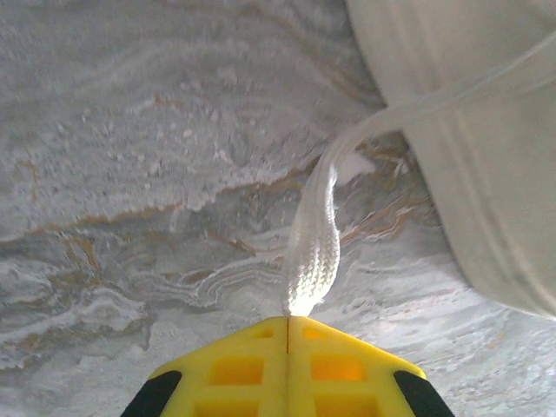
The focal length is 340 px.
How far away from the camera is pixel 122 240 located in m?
0.161

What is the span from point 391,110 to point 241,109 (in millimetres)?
74

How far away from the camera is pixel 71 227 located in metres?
0.158

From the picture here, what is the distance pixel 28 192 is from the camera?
15.5 centimetres

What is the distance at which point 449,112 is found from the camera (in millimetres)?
143

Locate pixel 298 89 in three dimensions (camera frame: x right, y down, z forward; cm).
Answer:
(0.8, -6.0, 17.1)

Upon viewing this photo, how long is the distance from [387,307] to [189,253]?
0.106 meters

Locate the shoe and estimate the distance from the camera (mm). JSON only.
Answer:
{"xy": [469, 130], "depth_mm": 138}

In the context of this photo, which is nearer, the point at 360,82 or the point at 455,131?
the point at 455,131

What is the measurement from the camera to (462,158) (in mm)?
145

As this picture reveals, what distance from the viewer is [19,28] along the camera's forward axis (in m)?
0.153

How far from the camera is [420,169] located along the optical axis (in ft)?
0.590

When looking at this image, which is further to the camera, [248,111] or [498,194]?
[248,111]

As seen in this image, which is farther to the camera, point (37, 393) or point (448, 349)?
point (448, 349)

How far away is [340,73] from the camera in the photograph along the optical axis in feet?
0.568

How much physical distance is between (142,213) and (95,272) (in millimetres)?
35

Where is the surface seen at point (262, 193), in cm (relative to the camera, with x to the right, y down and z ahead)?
(-1.0, -0.8, 16.9)

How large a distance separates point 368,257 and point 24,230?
16.6 cm
